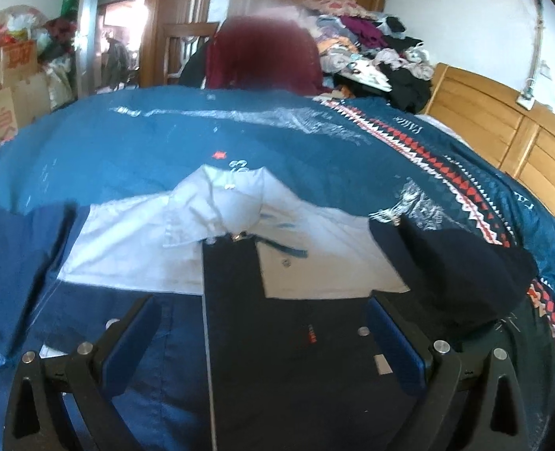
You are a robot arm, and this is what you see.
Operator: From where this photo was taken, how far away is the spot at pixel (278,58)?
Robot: 112.7 centimeters.
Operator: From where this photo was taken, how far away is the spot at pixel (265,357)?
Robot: 18.1 centimeters.
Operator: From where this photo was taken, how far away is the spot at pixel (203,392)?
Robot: 15.0 centimeters.
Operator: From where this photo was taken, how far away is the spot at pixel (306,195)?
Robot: 38.2 centimeters.
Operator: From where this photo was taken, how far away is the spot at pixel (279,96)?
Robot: 101.0 centimeters.
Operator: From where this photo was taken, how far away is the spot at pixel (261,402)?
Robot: 15.0 centimeters.
